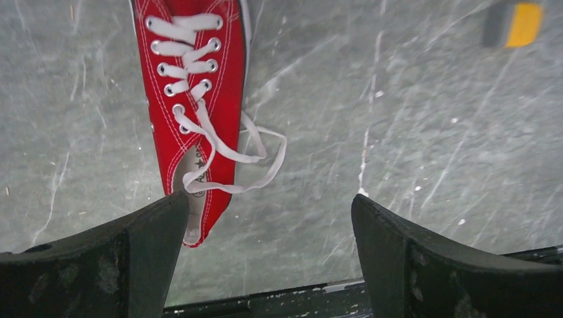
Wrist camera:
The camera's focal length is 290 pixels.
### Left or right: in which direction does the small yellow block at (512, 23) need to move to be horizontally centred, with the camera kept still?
left

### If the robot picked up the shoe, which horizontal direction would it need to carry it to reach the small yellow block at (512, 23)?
right

